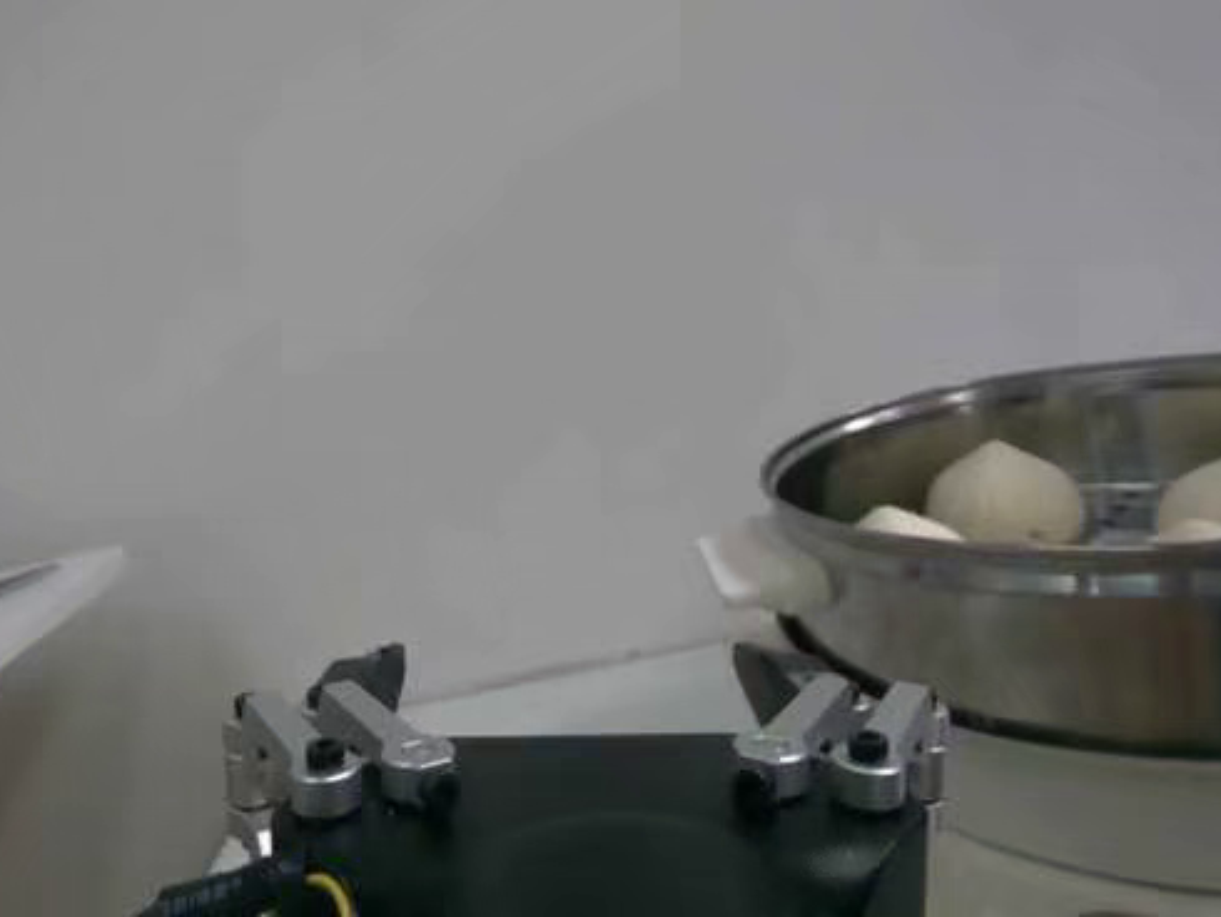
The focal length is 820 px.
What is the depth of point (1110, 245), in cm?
65.2
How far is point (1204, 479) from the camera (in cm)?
37.3
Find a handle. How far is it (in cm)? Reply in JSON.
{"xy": [766, 576], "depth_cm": 35.4}
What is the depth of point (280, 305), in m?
0.666
